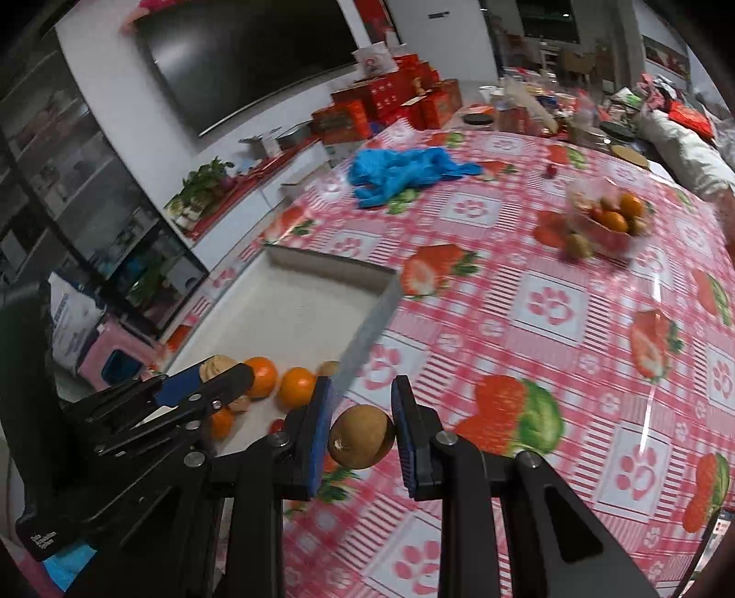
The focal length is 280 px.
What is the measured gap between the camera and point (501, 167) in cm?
37.7

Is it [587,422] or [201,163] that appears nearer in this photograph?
[587,422]

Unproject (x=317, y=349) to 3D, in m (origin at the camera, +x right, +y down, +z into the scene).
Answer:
(-0.041, 0.033, 0.271)

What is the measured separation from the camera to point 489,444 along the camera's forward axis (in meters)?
0.175

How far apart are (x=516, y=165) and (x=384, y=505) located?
1.635 feet

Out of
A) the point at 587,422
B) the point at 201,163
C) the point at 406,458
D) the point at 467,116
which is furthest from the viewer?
the point at 201,163

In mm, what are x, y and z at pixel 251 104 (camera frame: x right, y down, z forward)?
(-713, -1374, 1367)

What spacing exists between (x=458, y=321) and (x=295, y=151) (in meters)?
1.786

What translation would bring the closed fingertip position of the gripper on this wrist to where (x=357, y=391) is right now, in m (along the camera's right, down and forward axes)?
(-0.004, 0.029, 0.107)

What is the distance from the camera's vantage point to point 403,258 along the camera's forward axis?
12.40 inches

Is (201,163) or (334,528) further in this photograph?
(201,163)

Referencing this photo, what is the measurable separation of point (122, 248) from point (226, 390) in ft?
4.810

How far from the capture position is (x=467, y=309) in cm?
24.9

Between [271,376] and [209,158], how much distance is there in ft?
5.835

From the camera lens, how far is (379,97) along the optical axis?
153.3 cm

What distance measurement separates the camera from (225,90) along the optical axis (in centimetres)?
118.6

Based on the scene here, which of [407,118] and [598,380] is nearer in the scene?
[598,380]

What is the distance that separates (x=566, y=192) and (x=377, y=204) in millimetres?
263

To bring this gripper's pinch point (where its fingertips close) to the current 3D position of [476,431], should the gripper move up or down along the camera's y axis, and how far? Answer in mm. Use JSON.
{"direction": "down", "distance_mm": 49}

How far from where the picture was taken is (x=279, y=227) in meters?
0.396

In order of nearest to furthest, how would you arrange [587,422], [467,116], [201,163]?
1. [587,422]
2. [467,116]
3. [201,163]

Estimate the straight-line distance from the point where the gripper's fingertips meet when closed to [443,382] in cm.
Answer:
11.1

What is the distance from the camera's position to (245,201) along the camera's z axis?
1.456 metres

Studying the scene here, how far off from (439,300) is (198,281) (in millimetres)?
1521

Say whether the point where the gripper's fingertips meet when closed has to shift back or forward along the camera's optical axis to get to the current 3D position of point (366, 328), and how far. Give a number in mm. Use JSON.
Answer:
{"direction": "forward", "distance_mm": 104}

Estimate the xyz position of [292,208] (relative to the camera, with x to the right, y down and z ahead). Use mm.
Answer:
(-103, -163, 404)

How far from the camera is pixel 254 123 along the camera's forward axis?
152.9 cm
